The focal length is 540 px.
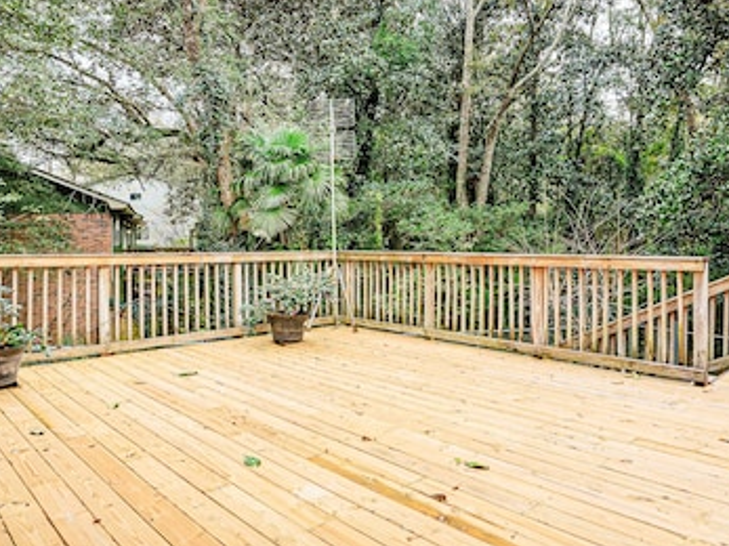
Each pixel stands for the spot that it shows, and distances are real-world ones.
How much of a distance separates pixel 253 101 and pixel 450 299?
511cm

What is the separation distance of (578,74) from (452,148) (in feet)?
8.58

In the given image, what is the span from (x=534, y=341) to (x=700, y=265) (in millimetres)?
1487

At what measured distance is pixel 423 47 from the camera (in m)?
9.16

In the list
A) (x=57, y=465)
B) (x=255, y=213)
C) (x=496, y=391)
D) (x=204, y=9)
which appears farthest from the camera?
(x=204, y=9)

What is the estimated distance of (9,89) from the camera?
7298mm

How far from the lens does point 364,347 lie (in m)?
5.23

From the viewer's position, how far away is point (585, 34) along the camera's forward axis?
378 inches

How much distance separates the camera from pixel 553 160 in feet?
32.6

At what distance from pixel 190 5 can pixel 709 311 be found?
816 centimetres

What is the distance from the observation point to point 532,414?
3160mm

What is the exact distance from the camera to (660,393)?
3546 mm

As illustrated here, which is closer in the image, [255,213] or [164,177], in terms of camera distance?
[255,213]

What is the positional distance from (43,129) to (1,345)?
529cm

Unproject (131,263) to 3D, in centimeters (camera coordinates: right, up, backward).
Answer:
(-213, 9, -513)

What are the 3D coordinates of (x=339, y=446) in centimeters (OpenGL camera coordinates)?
(-11, -85, -270)

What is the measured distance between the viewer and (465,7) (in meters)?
9.86

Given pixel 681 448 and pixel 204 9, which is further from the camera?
pixel 204 9

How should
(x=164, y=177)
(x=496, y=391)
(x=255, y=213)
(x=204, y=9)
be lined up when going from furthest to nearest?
1. (x=164, y=177)
2. (x=204, y=9)
3. (x=255, y=213)
4. (x=496, y=391)

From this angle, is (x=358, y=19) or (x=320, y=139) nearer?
(x=320, y=139)

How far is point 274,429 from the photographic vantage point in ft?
9.75

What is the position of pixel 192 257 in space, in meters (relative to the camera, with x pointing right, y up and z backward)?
(-1.68, 0.16, -5.44)

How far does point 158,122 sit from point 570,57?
7319mm
